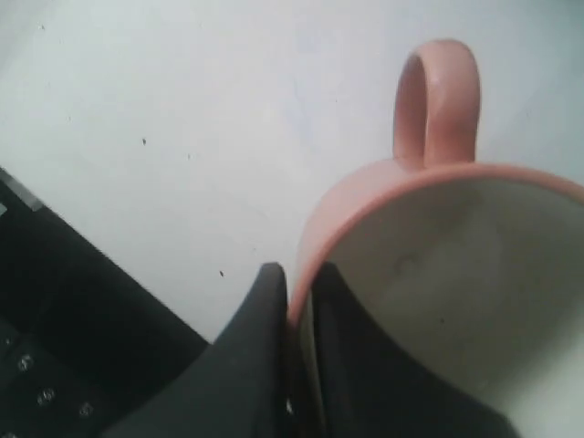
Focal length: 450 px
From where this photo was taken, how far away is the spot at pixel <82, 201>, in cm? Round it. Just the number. 28
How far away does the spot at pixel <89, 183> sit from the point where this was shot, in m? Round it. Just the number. 0.28
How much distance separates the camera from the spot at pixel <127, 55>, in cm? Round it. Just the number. 27
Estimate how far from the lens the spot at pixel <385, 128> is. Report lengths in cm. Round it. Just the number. 27
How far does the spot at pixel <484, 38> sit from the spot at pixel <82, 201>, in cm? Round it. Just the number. 26
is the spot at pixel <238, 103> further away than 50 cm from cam no
